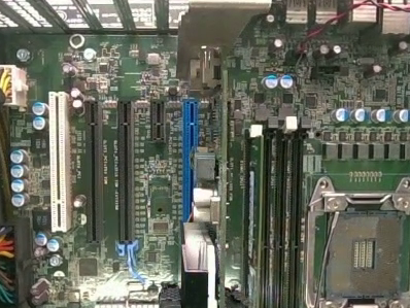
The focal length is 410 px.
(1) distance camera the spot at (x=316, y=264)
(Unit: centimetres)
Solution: It's roughly 27.0cm from the lens.
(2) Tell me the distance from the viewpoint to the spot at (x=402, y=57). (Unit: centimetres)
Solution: It's about 27.3cm away.
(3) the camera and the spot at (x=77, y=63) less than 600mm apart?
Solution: yes
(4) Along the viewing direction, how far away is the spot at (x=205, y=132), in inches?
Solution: Somewhere near 10.3in.
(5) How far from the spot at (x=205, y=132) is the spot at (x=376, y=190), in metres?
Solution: My estimate is 0.120m.
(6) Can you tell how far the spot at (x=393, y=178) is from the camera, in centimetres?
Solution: The depth is 27.4cm.
